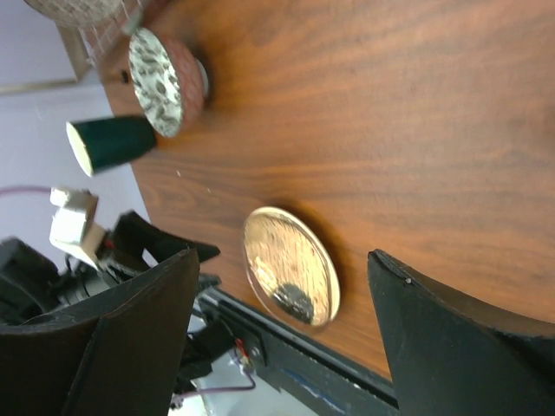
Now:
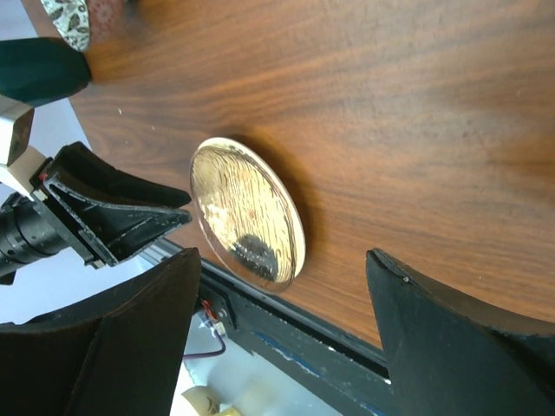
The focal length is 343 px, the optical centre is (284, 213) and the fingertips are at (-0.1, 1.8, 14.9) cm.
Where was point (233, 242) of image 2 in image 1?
[275, 289]
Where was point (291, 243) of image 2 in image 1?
[327, 293]
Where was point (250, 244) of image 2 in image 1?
[289, 292]
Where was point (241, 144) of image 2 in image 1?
[290, 213]
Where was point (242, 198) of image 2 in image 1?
[286, 254]
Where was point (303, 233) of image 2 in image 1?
[339, 286]
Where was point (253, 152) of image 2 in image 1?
[299, 220]
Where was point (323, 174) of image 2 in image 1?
[357, 242]
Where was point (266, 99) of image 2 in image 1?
[313, 183]
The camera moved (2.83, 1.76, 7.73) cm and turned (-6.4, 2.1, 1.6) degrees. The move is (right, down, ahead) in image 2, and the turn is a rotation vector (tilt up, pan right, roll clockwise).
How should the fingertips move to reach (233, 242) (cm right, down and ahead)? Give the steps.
Match in image 1: (275, 289)
Lens distortion: small
Corrected for the turn = (275, 289) rotated by (6.4, -2.1, -1.6) degrees = (264, 250)
Disparity in x = 264 - 233 = 31 px
Pixels from centre = 264 - 284 = -20 px
Depth = (focal length × move right - pixels from centre × move ahead) / disparity = (343 × 2.83 - (-20) × 7.73) / 31 = (970.69 - (-154.6)) / 31 = 1125.29 / 31 = 36.3 cm
Right of the camera = (x - centre x) × depth / focal length = (233 - 284) × 36.3 / 343 = -5.4 cm
Down from the camera = (y - centre y) × depth / focal length = (242 - 213) × 36.3 / 343 = 3.1 cm
From the fingertips = (right, down, depth) - fingertips = (-5.4, 3.1, 36.3) - (-0.1, 1.8, 14.9) = (-5.3, 1.3, 21.4) cm
Between the fingers? no
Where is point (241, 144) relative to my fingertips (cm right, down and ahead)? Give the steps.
Match in image 1: (290, 213)
Lens distortion: small
Corrected for the turn = (290, 213) rotated by (6.4, -2.1, -1.6) degrees = (277, 175)
Disparity in x = 277 - 241 = 36 px
Pixels from centre = 277 - 284 = -7 px
Depth = (focal length × move right - pixels from centre × move ahead) / disparity = (343 × 2.83 - (-7) × 7.73) / 36 = (970.69 - (-54.11)) / 36 = 1024.8 / 36 = 28.5 cm
Right of the camera = (x - centre x) × depth / focal length = (241 - 284) × 28.5 / 343 = -3.6 cm
Down from the camera = (y - centre y) × depth / focal length = (144 - 213) × 28.5 / 343 = -5.7 cm
From the fingertips = (right, down, depth) - fingertips = (-3.6, -5.7, 28.5) - (-0.1, 1.8, 14.9) = (-3.5, -7.5, 13.6) cm
Between the fingers? no
